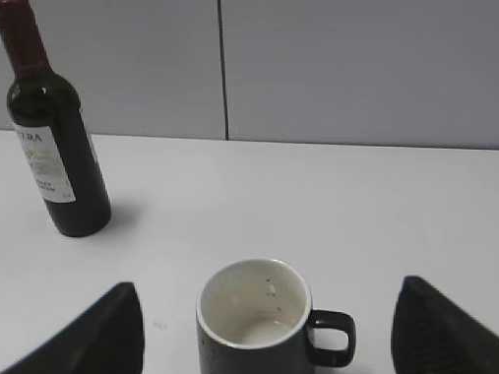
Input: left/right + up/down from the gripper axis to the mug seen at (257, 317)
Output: Left: 0.008 metres / down: 0.163 metres
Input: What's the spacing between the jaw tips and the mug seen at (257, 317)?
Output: Approx. 0.278 metres
